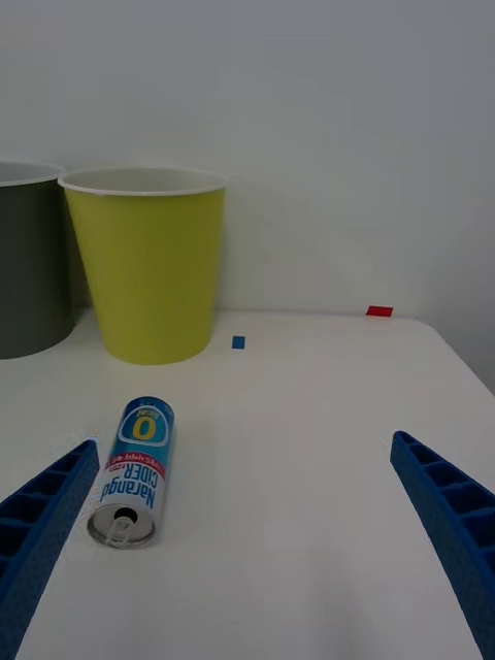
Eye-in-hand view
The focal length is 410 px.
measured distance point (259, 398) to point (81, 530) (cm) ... 24.1
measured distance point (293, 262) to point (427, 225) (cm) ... 21.9
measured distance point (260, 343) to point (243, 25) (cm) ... 41.8
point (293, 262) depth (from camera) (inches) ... 26.3
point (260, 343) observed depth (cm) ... 61.4
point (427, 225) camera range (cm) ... 64.0
